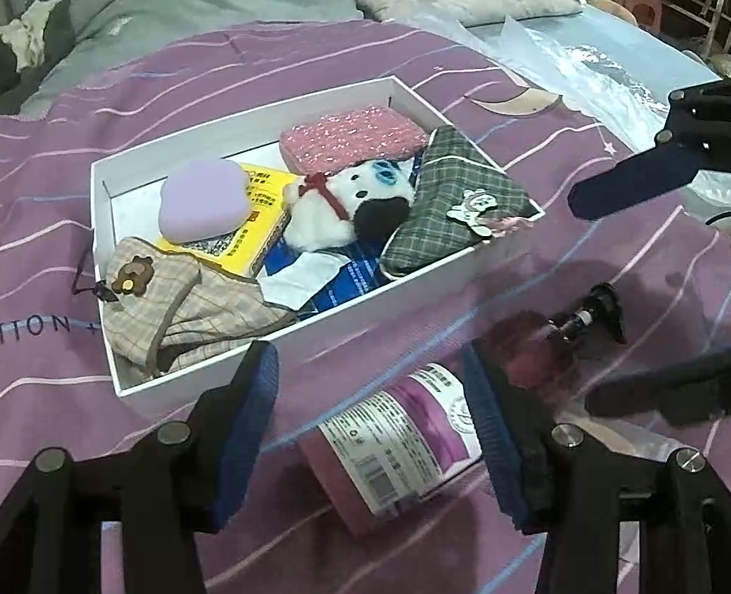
Input: how far is it the beige plaid pouch at (175, 306) to the white box at (246, 122)
Output: ~17.7 centimeters.
Input: In this picture, how far from the camera is the beige plaid pouch at (175, 306)?
Output: ~19.9 centimeters.
Input: For this image, determine the depth of the white plush toy at (352, 207).
Output: ~24.0 centimeters.
Input: Tell me the distance from the viewpoint to the yellow pack at (260, 228).
Output: ~26.0 centimeters.
Input: Quick one: the green plaid pouch at (452, 200) nearer the lens than the white box at (246, 122)?
Output: Yes.
Input: In terms of distance from the camera, does the surface at (131, 233) exceed the pink pump bottle at (409, 441)?
Output: Yes.
Input: From where this photo was taken, how far away is the surface at (403, 245)?
Output: ~22.5 centimeters.
Input: Quick one: depth of the pink glitter pouch at (352, 136)?
Output: ~30.9 centimeters.
